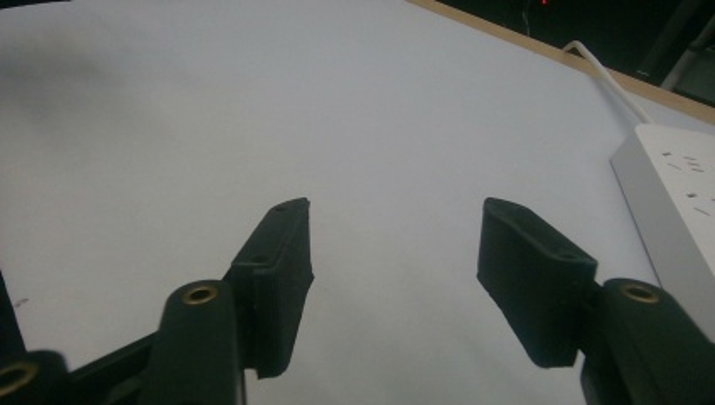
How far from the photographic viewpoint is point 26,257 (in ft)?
0.606

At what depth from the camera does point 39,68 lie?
1.032ft

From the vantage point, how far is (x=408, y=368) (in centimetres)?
16.3

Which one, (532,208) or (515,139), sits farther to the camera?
(515,139)

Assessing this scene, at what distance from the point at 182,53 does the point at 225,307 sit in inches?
14.52

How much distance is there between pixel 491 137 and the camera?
29.7cm

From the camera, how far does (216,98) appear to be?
1.002 feet

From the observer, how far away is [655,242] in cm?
21.5

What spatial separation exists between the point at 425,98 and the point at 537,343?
0.286 meters

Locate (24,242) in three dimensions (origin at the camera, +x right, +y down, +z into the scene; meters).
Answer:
(-0.174, 0.021, 0.191)

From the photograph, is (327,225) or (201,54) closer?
(327,225)

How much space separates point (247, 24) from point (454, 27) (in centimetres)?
25.8

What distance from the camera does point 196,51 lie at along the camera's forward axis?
0.365 metres

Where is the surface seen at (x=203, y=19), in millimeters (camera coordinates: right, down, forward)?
(-178, -212, 423)

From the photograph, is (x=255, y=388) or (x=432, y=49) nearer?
(x=255, y=388)

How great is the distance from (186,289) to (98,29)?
0.438 meters

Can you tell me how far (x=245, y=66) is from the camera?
1.144 feet
